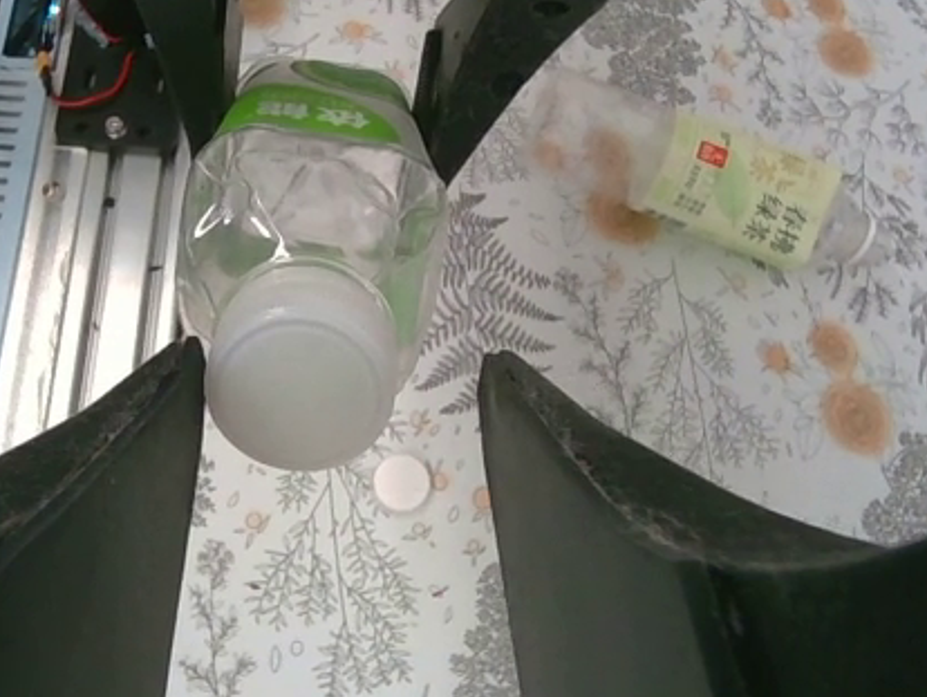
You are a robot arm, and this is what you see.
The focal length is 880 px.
How far is the loose bottle cap at <404, 485> beyond where the jaws currently end, along the gripper axis in inches?
Answer: 5 in.
How big is the sideways gap from the hand to the pale-labelled bottle at <728, 189>, and which way in inches?
Answer: Right: 8 in.
how far left-right is the loose bottle cap at <404, 485> relative to the hand
[inches]
Answer: Right: 1 in.
What is the forward (approach-axis) distance from the jaw tips to the pale-labelled bottle at <728, 189> in inches?
Answer: 10 in.
